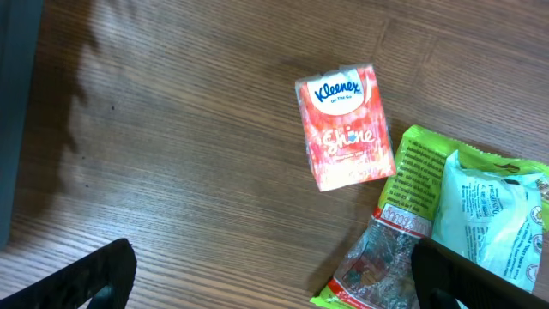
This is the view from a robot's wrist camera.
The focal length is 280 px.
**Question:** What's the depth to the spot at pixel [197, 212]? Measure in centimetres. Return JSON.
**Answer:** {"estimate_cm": 22.3}

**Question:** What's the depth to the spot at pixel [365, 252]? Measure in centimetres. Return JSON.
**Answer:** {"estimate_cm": 22.1}

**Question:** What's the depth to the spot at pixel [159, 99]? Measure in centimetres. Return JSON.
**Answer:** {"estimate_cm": 20.2}

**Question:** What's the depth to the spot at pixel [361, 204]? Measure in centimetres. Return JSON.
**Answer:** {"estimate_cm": 22.5}

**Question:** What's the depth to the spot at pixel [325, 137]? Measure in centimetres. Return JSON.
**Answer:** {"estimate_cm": 17.9}

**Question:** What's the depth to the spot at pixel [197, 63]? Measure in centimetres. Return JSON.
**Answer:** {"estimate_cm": 19.7}

